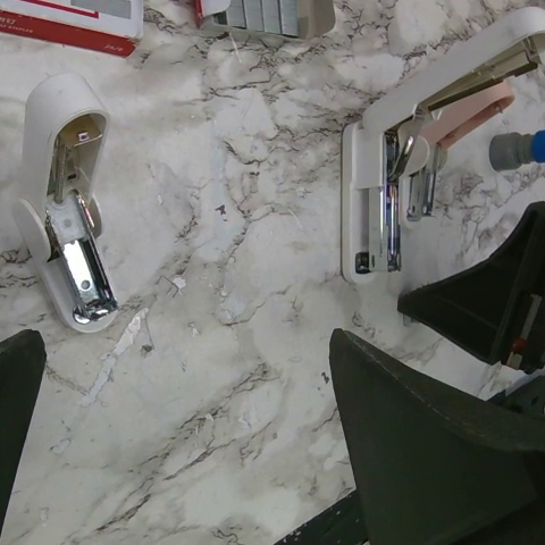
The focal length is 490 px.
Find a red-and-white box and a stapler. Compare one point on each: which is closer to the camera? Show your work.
Red-and-white box: pixel (99, 25), depth ≈ 20.3 cm
Stapler: pixel (65, 116), depth ≈ 14.4 cm
Comparison: 14.4 < 20.3
Answer: stapler
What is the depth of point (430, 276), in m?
0.391
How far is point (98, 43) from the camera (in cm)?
21.2
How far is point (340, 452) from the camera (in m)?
0.338
